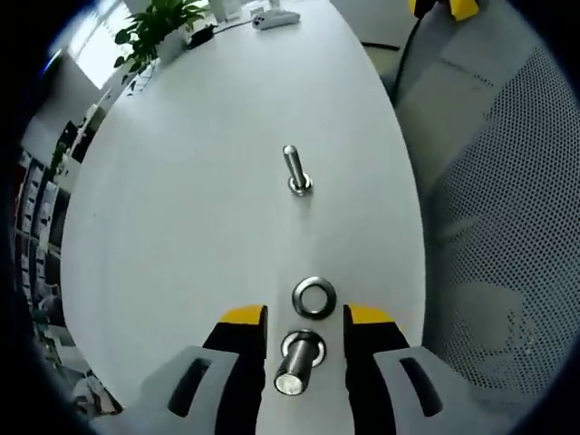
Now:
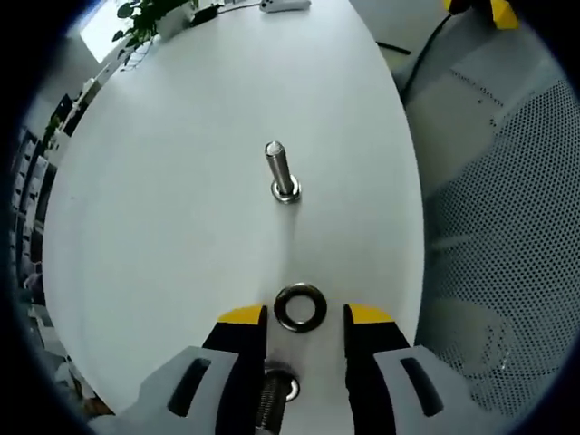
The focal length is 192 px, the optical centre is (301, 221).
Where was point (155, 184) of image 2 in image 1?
[183, 193]
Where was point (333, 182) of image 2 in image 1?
[337, 176]
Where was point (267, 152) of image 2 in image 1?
[285, 152]
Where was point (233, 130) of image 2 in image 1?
[249, 142]
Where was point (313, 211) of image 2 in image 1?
[323, 201]
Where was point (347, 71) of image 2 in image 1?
[340, 80]
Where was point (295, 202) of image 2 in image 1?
[309, 195]
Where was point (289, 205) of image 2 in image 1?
[303, 197]
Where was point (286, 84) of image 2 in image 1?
[289, 98]
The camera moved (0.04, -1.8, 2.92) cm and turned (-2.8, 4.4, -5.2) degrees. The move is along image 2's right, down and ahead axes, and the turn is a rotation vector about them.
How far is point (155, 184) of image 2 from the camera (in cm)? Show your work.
Same point in image 1: (183, 193)
Lens distortion: too large to triangulate
Estimated depth ≈ 15.9 cm
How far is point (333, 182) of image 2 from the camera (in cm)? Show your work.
Same point in image 1: (337, 176)
Lens distortion: small
With the camera's turn undone = (337, 176) rotated by (2.8, -4.4, 5.2) degrees = (327, 169)
Disparity in y = 169 − 182 = -13 px
Pixels from centre = 169 − 221 = -52 px
Depth = (focal length × move down − pixels from centre × move ahead) ÷ disparity = (192 × (-1.8) − (-52) × 2.92) ÷ (-13) = (-345.6 − (-151.84)) ÷ (-13) = -193.76 ÷ (-13) = 14.9 cm
